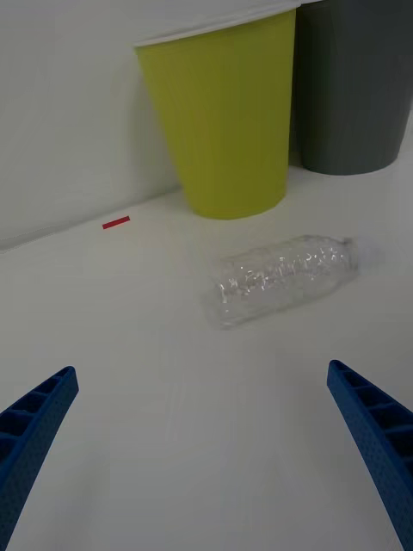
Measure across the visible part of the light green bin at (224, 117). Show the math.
Actual size ≈ 22.6 cm
Edges: (215, 29), (259, 212)
Size in pixels = √((259 − 215)² + (212 − 29)²) = 188 px
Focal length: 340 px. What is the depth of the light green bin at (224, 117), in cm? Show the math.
Depth = focal length × actual size / size in pixels = 340 × 22.6 / 188 = 40.9 cm
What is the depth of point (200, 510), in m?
0.215
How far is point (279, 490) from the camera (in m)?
0.215
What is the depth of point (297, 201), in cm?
49.0
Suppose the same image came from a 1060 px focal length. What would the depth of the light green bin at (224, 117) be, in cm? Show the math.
Depth = focal length × actual size / size in pixels = 1060 × 22.6 / 188 = 127.4 cm
